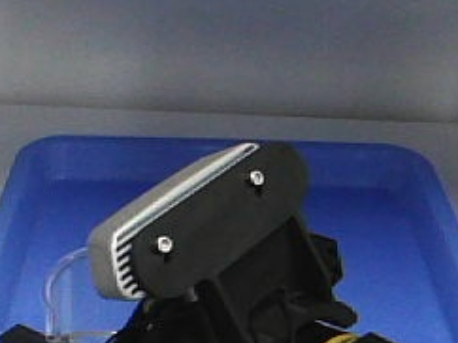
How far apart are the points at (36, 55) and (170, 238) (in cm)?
62.5
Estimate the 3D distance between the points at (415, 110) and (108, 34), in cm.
30.0
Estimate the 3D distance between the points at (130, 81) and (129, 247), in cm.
62.4
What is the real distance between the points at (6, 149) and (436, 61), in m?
0.402
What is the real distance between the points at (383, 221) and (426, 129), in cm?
18.0
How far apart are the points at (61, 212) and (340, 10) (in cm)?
32.1
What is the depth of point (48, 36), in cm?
88.4
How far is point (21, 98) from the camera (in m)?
0.909
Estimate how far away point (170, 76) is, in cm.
90.0
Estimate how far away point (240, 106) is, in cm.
89.7
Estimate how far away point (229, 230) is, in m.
0.303
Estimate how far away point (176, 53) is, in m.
0.887
